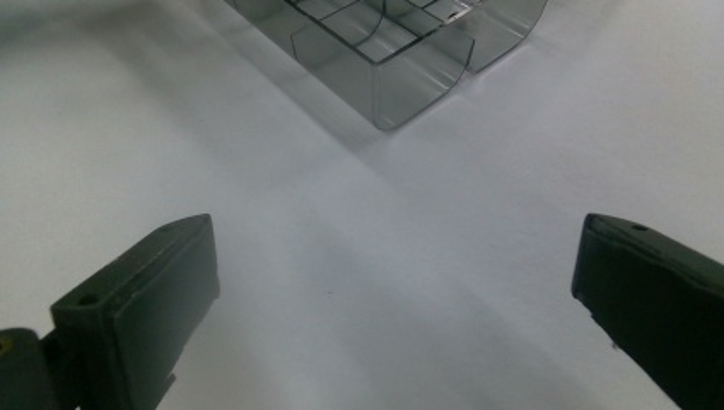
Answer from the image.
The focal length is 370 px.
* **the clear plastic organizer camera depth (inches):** 5
